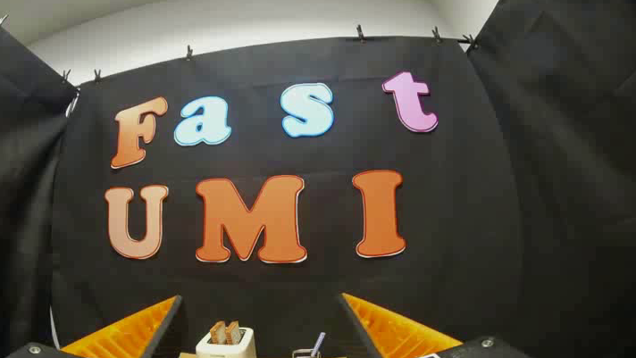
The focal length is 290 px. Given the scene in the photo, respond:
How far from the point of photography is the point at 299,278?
2.682 ft

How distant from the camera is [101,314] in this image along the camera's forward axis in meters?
0.762

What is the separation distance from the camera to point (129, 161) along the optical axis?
0.964 m

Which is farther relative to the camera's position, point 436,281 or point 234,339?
point 436,281

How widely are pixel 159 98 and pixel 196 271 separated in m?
0.832

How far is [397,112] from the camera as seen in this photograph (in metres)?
1.009

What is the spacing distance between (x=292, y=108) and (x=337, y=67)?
29.2cm

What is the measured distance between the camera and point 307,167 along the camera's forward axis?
0.934 m

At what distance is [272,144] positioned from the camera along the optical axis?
96.5 cm

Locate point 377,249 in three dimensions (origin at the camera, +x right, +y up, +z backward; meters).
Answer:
(0.184, -0.239, -0.846)

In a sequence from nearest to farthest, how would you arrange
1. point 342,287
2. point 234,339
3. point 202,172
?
1. point 234,339
2. point 342,287
3. point 202,172

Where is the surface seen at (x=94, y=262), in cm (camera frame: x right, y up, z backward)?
(-82.4, -37.1, -82.6)

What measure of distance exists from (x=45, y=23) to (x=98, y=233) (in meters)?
2.761

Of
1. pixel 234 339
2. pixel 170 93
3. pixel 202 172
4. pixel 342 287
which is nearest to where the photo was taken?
pixel 234 339

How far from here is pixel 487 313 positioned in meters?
0.765

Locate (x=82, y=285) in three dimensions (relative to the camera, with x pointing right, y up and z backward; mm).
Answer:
(-886, -490, -792)

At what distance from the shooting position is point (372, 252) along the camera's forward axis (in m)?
0.844

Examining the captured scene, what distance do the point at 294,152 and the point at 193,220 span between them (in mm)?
419

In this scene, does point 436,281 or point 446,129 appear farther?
point 446,129

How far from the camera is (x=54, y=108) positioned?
3.193 ft

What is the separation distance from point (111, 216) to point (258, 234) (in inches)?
23.08

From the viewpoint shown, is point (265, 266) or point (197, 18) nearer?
point (265, 266)

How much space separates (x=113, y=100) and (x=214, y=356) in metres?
1.295
